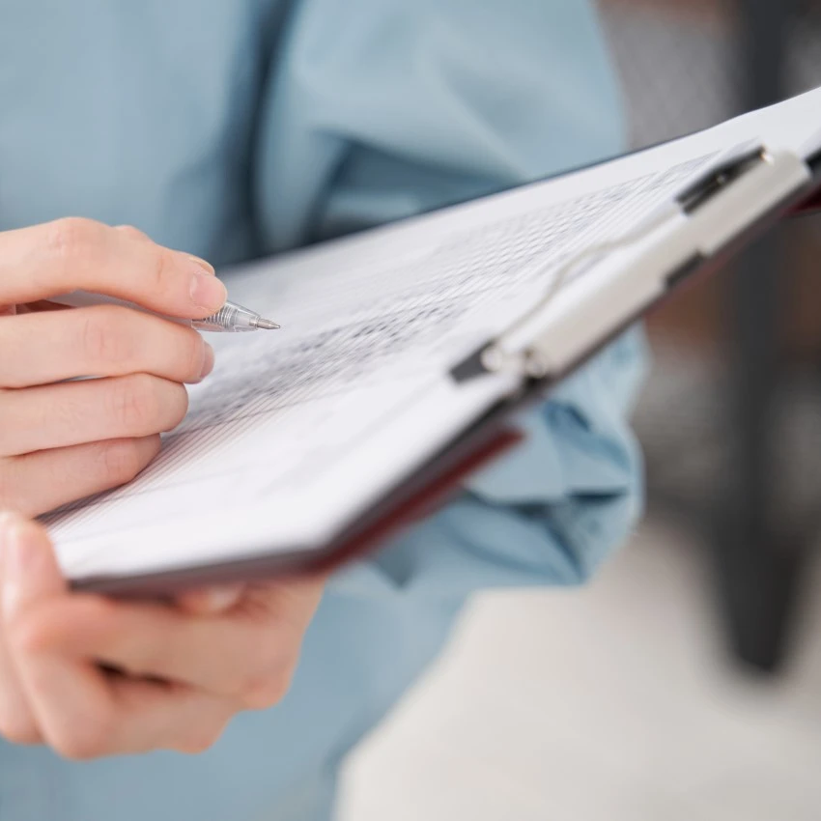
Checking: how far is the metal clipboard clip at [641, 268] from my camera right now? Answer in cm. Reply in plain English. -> Close to 32.5 cm.
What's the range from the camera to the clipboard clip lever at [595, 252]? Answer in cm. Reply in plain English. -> That's 34.4 cm.
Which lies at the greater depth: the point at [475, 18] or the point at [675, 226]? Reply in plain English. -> The farther one is the point at [475, 18].
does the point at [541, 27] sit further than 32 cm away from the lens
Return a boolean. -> True
